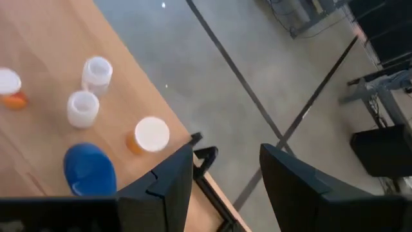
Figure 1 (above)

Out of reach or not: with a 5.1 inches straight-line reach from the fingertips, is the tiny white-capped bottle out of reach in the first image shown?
yes
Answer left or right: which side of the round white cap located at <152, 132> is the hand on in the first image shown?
right
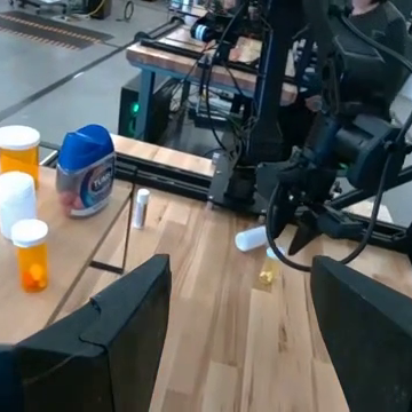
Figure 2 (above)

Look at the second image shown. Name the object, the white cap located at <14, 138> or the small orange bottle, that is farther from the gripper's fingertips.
the white cap
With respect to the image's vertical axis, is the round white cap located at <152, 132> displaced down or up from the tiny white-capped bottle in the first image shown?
down
